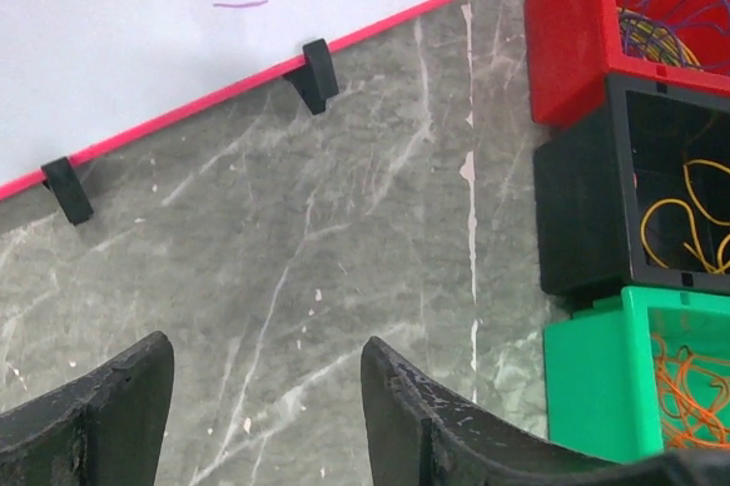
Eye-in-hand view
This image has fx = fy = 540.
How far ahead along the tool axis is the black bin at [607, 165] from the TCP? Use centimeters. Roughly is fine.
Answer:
15 centimeters
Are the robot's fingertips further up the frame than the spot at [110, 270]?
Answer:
Nope
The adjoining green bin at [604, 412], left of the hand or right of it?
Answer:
Right
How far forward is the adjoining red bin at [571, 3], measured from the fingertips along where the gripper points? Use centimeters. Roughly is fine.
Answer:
27 centimeters
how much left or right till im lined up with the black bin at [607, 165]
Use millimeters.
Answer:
179 millimeters to the right
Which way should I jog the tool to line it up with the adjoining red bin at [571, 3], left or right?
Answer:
Right
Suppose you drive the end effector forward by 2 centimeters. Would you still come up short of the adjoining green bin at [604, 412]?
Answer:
Yep
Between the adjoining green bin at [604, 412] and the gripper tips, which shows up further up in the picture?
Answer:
The gripper tips
